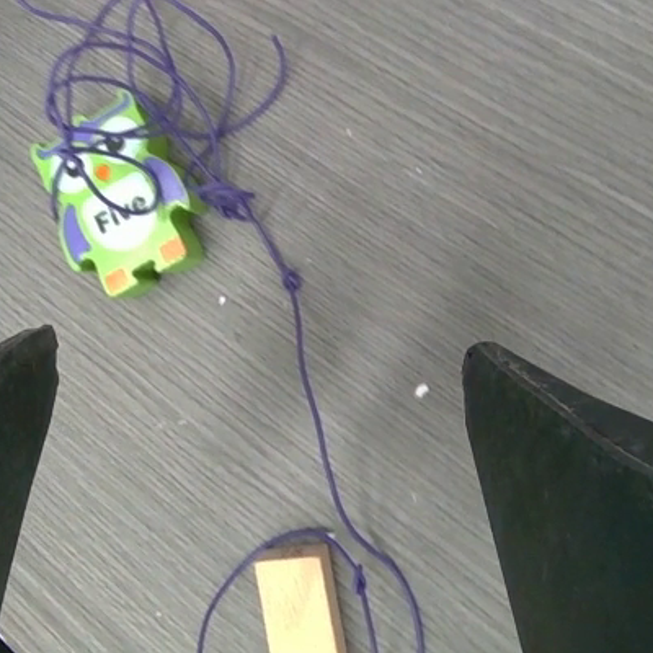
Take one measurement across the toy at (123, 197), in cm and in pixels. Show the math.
Actual size ≈ 5.1 cm
Opposite edges: (61, 233), (175, 169)
Apparent size = √((175 − 61)² + (233 − 169)²) = 131 px
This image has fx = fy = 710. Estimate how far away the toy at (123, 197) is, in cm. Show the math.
Depth = focal length × actual size ÷ apparent size = 710 × 5.1 ÷ 131 = 27.6 cm
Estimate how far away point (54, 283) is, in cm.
29.1
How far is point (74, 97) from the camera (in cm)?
29.1
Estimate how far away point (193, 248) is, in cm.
26.4
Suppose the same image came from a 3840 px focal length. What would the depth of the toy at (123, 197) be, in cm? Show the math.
Depth = focal length × actual size ÷ apparent size = 3840 × 5.1 ÷ 131 = 149.5 cm
